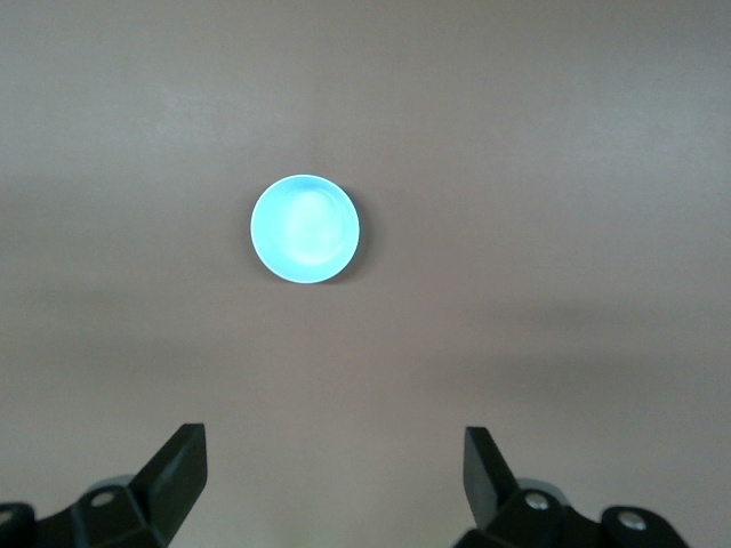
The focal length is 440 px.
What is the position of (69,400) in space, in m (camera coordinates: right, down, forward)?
(-0.394, 0.164, 0.577)

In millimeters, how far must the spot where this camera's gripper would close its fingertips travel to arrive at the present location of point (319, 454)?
452

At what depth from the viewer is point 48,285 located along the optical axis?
1.807 feet

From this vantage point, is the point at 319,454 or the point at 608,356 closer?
the point at 608,356

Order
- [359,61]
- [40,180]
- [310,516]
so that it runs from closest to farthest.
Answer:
[359,61] < [40,180] < [310,516]

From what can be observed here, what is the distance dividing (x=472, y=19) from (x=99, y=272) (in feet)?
1.74

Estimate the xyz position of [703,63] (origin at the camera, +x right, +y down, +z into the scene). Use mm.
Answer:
(367, -233, 481)

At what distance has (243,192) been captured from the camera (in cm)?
52.3

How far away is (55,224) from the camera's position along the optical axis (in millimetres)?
537

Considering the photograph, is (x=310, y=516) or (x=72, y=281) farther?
(x=310, y=516)

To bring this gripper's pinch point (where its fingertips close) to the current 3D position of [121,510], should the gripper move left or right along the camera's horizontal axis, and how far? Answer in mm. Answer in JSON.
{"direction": "left", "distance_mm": 47}

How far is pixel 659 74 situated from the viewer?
48.4 centimetres

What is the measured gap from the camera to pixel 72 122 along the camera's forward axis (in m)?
0.52

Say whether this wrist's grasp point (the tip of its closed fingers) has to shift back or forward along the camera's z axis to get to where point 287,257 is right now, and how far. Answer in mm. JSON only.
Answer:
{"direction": "forward", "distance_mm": 360}

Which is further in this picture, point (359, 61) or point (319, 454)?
point (319, 454)

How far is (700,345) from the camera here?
53.4cm

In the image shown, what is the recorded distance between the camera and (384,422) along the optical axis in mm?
566

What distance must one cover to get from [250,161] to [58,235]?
0.849ft

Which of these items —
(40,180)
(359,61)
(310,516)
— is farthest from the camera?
(310,516)

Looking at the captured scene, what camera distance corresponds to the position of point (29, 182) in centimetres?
52.9

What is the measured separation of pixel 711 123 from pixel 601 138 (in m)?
0.12

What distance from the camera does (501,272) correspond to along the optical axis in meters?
0.53

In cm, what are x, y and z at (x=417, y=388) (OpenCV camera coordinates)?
(6.2, 14.2, 55.7)

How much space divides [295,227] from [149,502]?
16.76 inches

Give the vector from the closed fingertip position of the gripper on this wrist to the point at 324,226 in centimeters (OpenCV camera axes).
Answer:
(-4.0, -11.8, 35.8)

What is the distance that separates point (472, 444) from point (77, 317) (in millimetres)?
583

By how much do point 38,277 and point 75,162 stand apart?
155 mm
